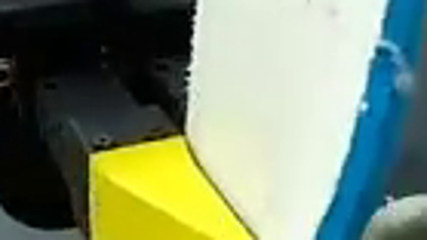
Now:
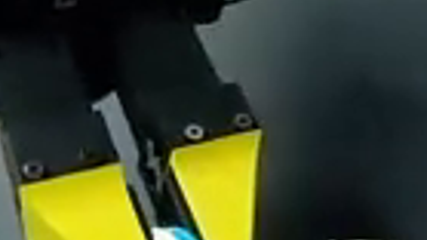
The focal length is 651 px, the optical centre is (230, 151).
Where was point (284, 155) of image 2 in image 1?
hidden
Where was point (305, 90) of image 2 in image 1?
hidden
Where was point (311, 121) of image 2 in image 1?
hidden
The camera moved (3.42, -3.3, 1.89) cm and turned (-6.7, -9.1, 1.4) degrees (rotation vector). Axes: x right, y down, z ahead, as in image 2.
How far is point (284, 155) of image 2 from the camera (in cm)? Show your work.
Match in image 1: hidden, so can't triangulate
Estimated depth ≈ 26.9 cm
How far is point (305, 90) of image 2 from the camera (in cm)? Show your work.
Match in image 1: hidden, so can't triangulate
Estimated depth ≈ 28.8 cm
